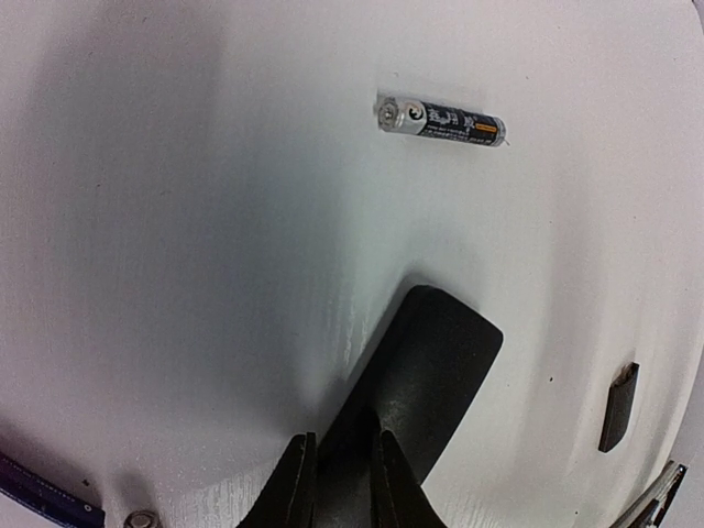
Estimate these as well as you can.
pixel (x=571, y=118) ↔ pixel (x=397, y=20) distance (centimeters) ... 8.7
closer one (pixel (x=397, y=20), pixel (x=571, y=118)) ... pixel (x=397, y=20)
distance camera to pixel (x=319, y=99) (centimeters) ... 8.6
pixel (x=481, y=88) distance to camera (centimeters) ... 10.6
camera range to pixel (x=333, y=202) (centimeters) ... 9.1
